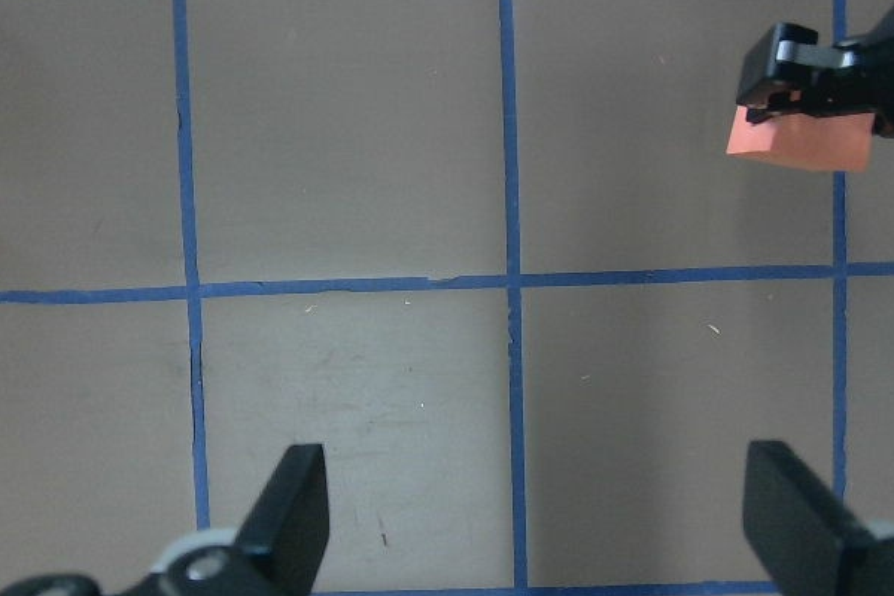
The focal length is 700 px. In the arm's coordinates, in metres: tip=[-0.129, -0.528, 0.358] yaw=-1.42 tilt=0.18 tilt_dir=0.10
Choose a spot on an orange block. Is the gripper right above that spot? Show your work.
Orange block: at (802, 142)
Spot straight below the gripper: (508, 330)
Error right in the image ~ 0.164 m
Error up in the image ~ 0.114 m
Image right, in the arm's axes = (cos(yaw), sin(yaw)) = (cos(-1.42), sin(-1.42)) = (0.150, -0.989)
Image up, in the arm's axes = (-sin(yaw), cos(yaw)) = (0.989, 0.150)
Move = error right * image right + error up * image up = 0.164 * (0.150, -0.989) + 0.114 * (0.989, 0.150) = (0.137, -0.145) m
Target = tip + move = (-0.129, -0.528) + (0.137, -0.145) = (0.008, -0.673) m
Length of the move = sqrt(0.137**2 + (-0.145)**2) = 0.199 m
Lined up (within 0.02 m)? 0.199 >= 0.02, so no
